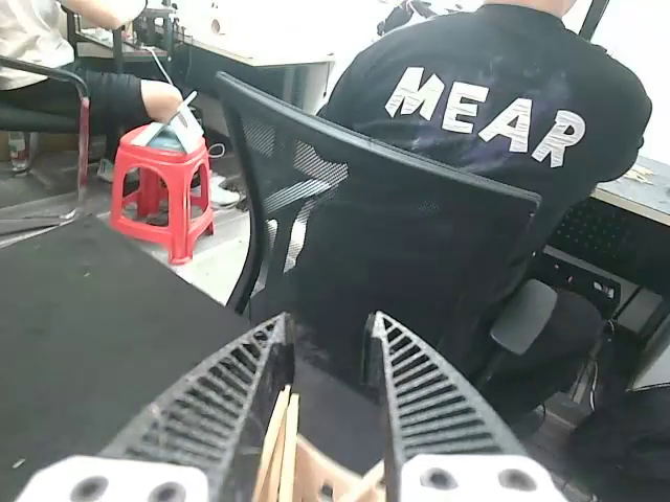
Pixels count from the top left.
- what depth is the point at <201, 388> at
[centimeters]
- 9.6 cm
- Work out how far the point at <559, 150> is from the camera's viewpoint. [centimeters]
- 56.1 cm
- Who's closer to the camera, the point at <278, 210> or the point at <432, 110>?
- the point at <432, 110>
- how far away is the point at <197, 47> from the camera in this shot
[centimeters]
- 158.9 cm
- What depth does the camera see the point at <116, 410> at, in centimeters?
- 42.3 cm
